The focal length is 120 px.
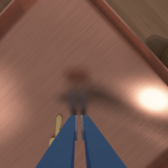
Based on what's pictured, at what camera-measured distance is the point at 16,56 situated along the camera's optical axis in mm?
140

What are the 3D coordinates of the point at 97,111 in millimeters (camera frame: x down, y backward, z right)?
(35, -151, 17)

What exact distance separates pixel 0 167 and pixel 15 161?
0.87 inches

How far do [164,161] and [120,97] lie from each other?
0.102 meters

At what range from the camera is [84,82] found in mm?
147

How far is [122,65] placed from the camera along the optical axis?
14.9 centimetres

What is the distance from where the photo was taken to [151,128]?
0.515 ft

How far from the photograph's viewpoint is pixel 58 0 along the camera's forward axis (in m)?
0.138

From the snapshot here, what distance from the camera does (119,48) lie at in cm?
14.7

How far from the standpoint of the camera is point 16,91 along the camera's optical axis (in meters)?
0.143

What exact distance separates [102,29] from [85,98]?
86 millimetres

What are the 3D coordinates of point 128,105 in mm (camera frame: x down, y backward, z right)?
(28, -153, 55)

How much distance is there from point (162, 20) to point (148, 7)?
0.077 ft

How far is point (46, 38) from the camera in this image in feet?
0.462

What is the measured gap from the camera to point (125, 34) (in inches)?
5.69

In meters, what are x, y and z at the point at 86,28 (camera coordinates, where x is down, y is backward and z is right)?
(-0.067, -0.143, 0.003)

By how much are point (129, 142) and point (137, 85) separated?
2.95 inches
